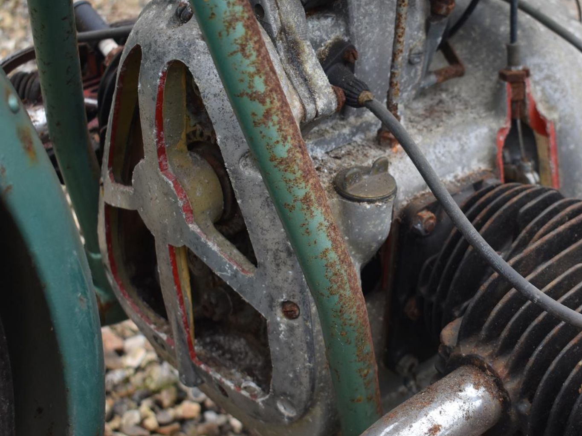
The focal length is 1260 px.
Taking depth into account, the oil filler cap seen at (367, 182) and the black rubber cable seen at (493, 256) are 110 millimetres apart.
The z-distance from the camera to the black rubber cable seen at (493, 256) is 825 millimetres.
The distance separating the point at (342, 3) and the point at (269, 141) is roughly 182 millimetres.
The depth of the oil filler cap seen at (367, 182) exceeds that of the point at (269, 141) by 118 millimetres.
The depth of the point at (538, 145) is 1046 millimetres.
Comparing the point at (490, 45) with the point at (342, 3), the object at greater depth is the point at (490, 45).
